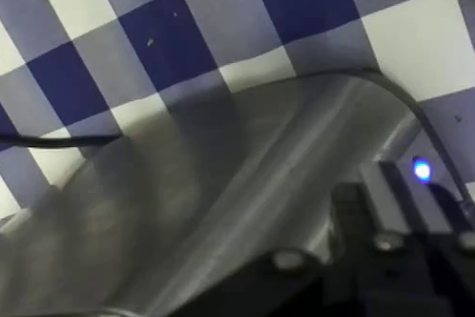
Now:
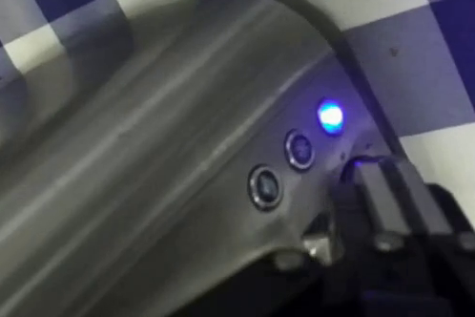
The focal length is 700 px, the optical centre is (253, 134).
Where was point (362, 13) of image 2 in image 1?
[434, 89]
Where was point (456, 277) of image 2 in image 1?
on the gripper
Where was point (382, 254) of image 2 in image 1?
on the gripper
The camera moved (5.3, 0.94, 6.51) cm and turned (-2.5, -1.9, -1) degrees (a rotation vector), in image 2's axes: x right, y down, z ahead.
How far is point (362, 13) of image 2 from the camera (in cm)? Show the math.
Match in image 1: (434, 89)
Lens distortion: small
Without the rotation = (434, 89) rotated by (2.5, 1.9, 1) degrees = (461, 61)
Shift in x = 461 − 362 = 99 px
Pixels from centre = 461 − 253 = 208 px
Depth = (focal length × move right − pixels from centre × move ahead) ÷ shift = (700 × 5.3 − 208 × 6.51) ÷ 99 = (3710 − 1354.08) ÷ 99 = 2355.92 ÷ 99 = 23.8 cm
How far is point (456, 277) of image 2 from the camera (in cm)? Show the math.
Match in image 1: it moves with the camera, so can't triangulate
Depth ≈ 12.2 cm
